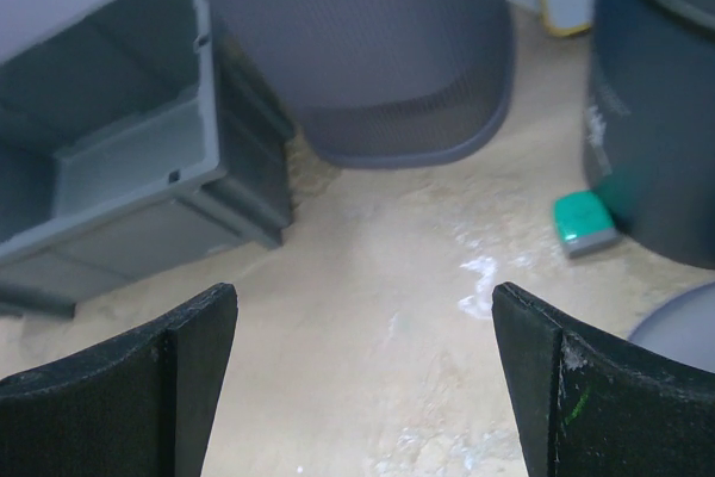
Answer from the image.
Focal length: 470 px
What's the range from the camera to the green block at (x=586, y=230)? 39.9 cm
How far is the black round bin at (x=663, y=112) from the end of the gripper fingers? 18.9 cm
How far must the arm move sideways so the gripper is aligned with the green block at (x=586, y=230)? right by 18.9 cm
